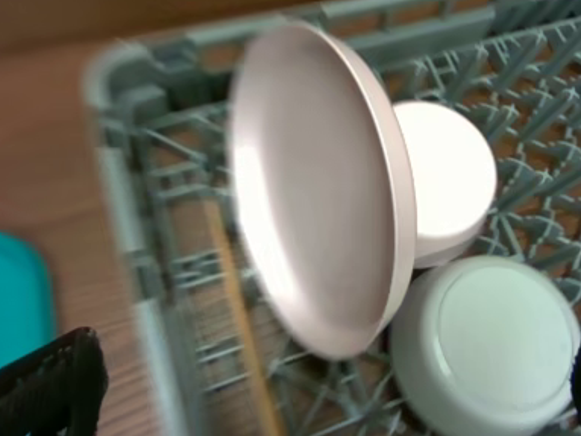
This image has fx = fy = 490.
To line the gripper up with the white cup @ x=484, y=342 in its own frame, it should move 8 centimeters right and 13 centimeters down.
